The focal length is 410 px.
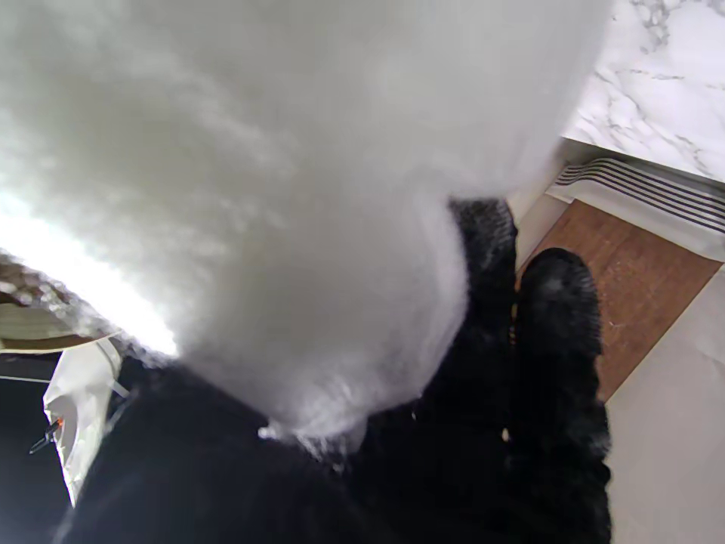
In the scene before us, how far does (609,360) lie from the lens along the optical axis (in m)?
0.426

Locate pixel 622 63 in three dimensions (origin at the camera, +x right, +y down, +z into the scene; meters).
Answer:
(0.197, -0.158, 0.321)

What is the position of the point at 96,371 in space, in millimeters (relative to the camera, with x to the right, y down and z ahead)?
(-674, 252, 1017)

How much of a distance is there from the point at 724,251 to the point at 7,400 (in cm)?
401.5

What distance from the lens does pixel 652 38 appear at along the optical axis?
28.2 centimetres

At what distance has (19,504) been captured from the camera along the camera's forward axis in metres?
2.690

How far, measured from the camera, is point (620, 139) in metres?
0.419

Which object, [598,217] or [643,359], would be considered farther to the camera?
[598,217]

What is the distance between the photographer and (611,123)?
0.403 metres

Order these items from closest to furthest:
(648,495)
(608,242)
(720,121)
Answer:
(720,121) → (648,495) → (608,242)

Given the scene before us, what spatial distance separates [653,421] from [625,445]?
0.113ft

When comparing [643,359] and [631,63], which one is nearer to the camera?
[631,63]

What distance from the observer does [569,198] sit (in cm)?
49.6

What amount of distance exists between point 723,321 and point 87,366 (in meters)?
1.263

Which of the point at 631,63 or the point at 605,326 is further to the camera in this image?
the point at 605,326

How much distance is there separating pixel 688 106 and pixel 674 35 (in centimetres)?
7.6

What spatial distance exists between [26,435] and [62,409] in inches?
102.68

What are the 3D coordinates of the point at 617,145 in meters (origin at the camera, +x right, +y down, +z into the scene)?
(0.261, -0.129, 0.432)

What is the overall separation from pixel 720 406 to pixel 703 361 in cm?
4.2

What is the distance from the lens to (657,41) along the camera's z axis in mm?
284

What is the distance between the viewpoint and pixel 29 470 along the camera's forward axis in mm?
2812

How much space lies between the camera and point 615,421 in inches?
16.21

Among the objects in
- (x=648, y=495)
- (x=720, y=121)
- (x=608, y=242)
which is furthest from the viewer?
(x=608, y=242)
